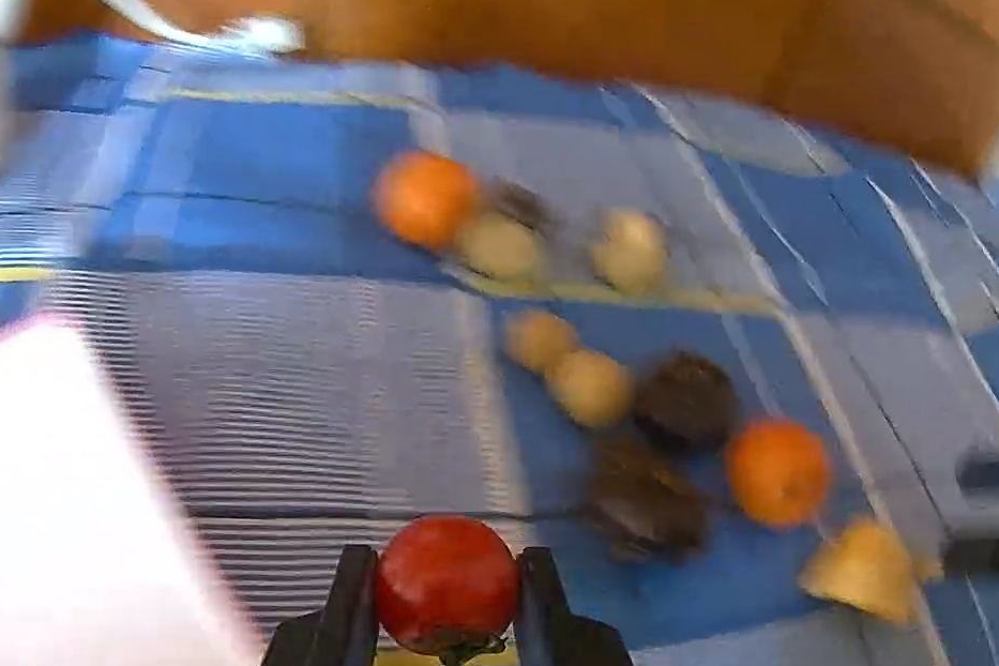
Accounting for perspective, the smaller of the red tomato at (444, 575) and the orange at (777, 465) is the red tomato.
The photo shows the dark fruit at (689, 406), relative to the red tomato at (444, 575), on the right.
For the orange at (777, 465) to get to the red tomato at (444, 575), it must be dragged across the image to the left.
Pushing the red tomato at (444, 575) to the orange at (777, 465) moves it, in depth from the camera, farther
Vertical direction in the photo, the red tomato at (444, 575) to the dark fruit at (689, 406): up.
